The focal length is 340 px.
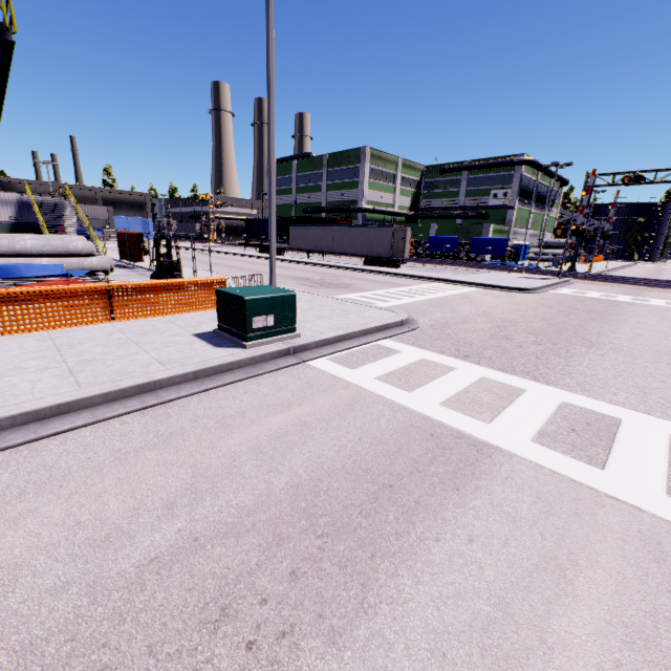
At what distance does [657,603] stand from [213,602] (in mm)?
3423

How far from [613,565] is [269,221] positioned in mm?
11468

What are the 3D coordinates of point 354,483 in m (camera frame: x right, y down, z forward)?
(0.22, 1.66, 3.75)

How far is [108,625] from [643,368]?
10361mm

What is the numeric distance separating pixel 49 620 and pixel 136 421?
8.79 ft

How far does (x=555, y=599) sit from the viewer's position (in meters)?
2.62

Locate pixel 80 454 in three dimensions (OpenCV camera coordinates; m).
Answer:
(-3.07, 1.43, 4.04)

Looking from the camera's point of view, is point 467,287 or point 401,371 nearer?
point 401,371

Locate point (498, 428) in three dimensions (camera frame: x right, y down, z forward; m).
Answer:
(2.43, 1.38, 5.00)

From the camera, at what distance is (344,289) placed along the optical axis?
1753 centimetres

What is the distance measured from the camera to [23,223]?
3019cm

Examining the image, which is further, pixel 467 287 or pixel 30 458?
pixel 467 287

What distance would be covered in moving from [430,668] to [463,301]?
15.0 m

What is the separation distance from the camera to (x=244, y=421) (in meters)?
4.88

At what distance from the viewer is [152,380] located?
5477 mm

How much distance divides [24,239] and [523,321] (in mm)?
23972

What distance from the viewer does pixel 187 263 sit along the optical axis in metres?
27.8

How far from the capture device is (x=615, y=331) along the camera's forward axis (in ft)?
36.5

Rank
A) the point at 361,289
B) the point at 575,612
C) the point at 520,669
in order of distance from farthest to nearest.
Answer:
the point at 361,289, the point at 575,612, the point at 520,669

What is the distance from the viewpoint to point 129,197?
78875 mm

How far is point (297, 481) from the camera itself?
374 centimetres

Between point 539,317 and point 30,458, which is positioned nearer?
point 30,458

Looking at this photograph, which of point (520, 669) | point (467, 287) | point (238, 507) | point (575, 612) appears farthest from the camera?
point (467, 287)
